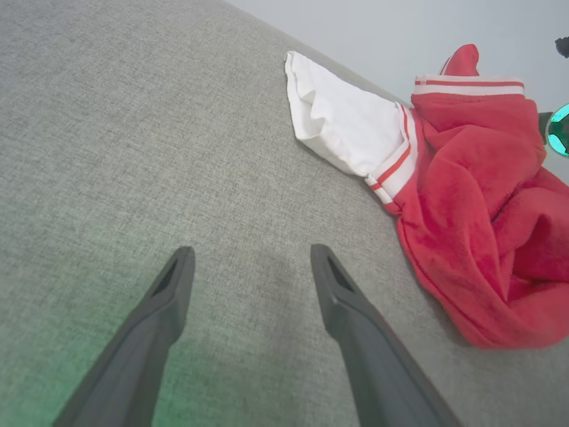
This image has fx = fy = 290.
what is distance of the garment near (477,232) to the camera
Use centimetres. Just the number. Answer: 15
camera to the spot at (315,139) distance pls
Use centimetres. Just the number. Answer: 17
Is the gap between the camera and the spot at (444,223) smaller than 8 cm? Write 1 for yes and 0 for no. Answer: 0
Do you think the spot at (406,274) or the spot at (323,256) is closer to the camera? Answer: spot at (323,256)
